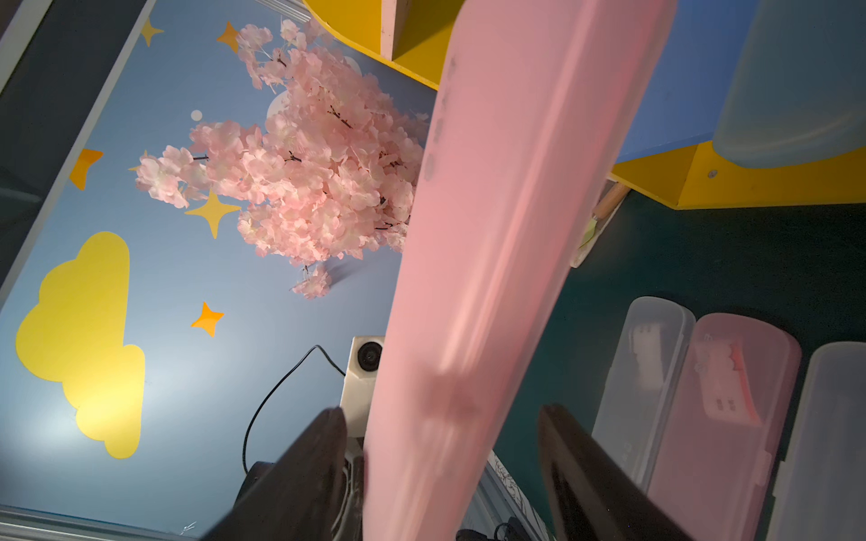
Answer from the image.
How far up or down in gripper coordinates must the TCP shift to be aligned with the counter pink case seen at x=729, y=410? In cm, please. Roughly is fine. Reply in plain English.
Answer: The gripper's vertical error to the counter pink case seen at x=729, y=410, expressed in its own frame, is 15 cm down.
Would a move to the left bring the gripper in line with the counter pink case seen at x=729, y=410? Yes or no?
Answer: No.
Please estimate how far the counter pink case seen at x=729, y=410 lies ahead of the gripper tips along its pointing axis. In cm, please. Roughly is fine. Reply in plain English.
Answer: The axial distance from the jaws to the counter pink case seen at x=729, y=410 is 12 cm.
